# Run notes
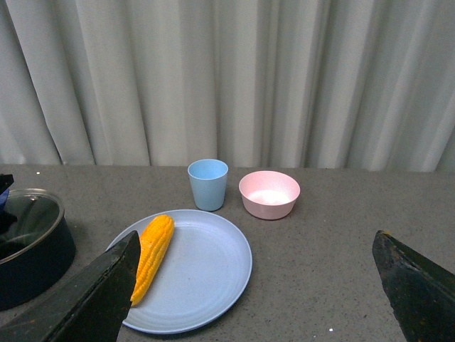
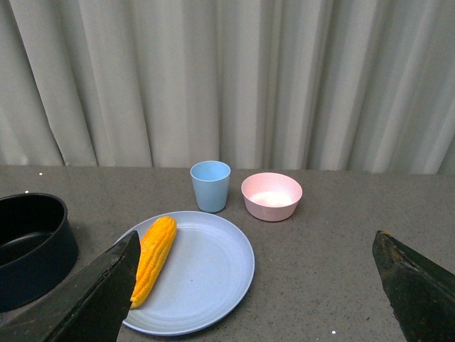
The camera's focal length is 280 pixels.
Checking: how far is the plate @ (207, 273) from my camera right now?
Its depth is about 42.8 cm.
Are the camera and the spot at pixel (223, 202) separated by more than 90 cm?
No.
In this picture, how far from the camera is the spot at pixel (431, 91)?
Depth: 63.1 cm.
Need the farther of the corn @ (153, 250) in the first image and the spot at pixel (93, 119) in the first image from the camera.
The farther one is the spot at pixel (93, 119) in the first image.
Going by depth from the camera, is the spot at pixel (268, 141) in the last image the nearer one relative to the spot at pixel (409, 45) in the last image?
No.
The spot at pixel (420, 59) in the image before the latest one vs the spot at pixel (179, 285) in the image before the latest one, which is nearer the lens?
I'd say the spot at pixel (179, 285) in the image before the latest one.
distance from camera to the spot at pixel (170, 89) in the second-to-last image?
61.7 cm, roughly.
